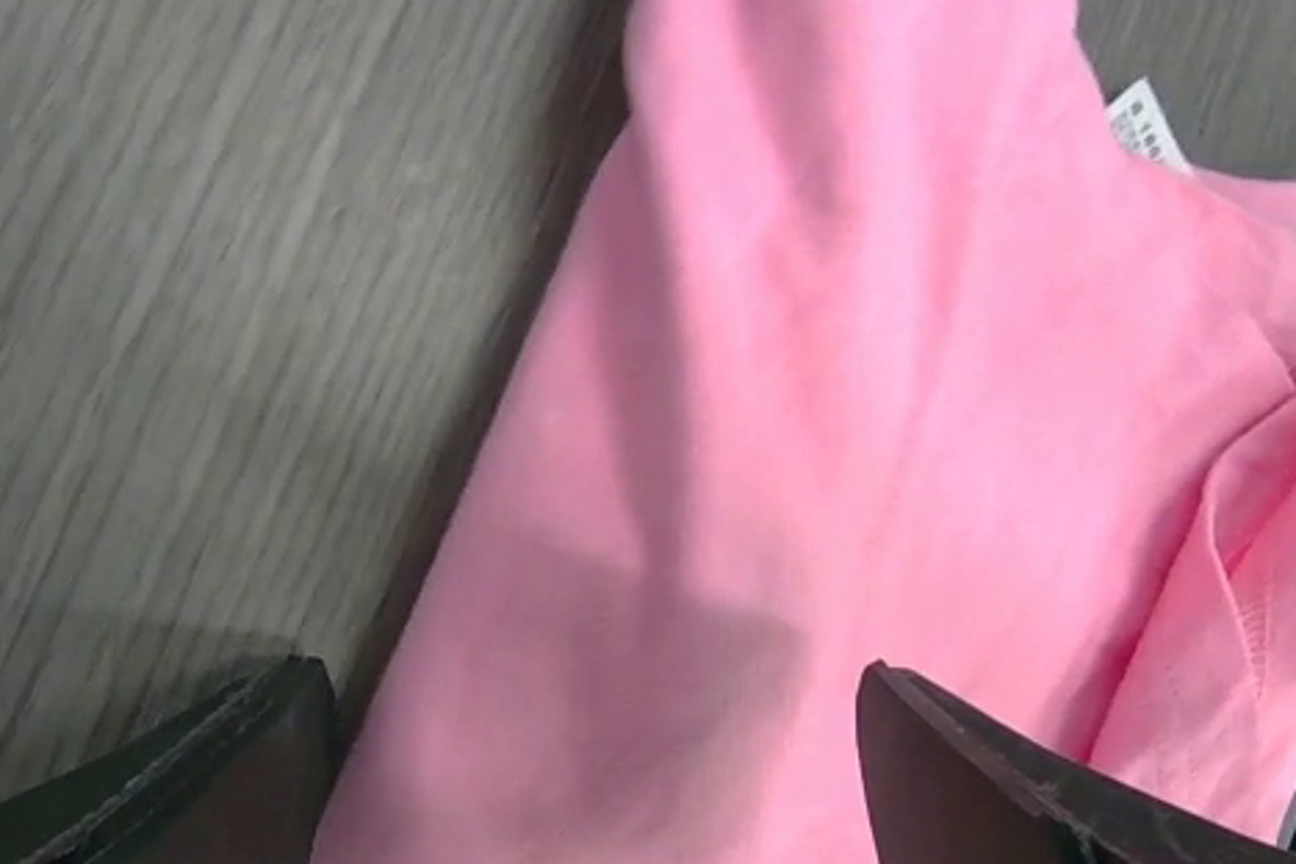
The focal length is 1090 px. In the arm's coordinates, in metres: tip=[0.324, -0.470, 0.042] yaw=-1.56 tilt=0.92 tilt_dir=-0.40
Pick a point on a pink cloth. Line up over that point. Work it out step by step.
Pink cloth: at (940, 386)
Spot straight below the gripper: (568, 668)
Gap right in the image ≈ 0.067 m
Gap up in the image ≈ 0.042 m
Image right, in the arm's axes = (cos(yaw), sin(yaw)) = (cos(-1.56), sin(-1.56)) = (0.011, -1.000)
Image up, in the arm's axes = (-sin(yaw), cos(yaw)) = (1.000, 0.011)
Move = gap right × image right + gap up × image up = 0.067 × (0.011, -1.000) + 0.042 × (1.000, 0.011) = (0.043, -0.067) m
Goal = tip + move = (0.324, -0.470) + (0.043, -0.067) = (0.367, -0.537) m
Distance to move = √(0.043² + (-0.067)²) = 0.080 m
Lined up to begin with (within 0.02 m)? 0.080 ≥ 0.02, so no
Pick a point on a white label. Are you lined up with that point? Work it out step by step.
White label: at (1139, 120)
Spot straight below the gripper: (568, 668)
Gap right in the image ≈ 0.137 m
Gap up in the image ≈ 0.102 m
Image right, in the arm's axes = (cos(yaw), sin(yaw)) = (cos(-1.56), sin(-1.56)) = (0.011, -1.000)
Image up, in the arm's axes = (-sin(yaw), cos(yaw)) = (1.000, 0.011)
Move = gap right × image right + gap up × image up = 0.137 × (0.011, -1.000) + 0.102 × (1.000, 0.011) = (0.104, -0.136) m
Goal = tip + move = (0.324, -0.470) + (0.104, -0.136) = (0.428, -0.606) m
Distance to move = √(0.104² + (-0.136)²) = 0.171 m
Lined up (within 0.02 m)? 0.171 ≥ 0.02, so no
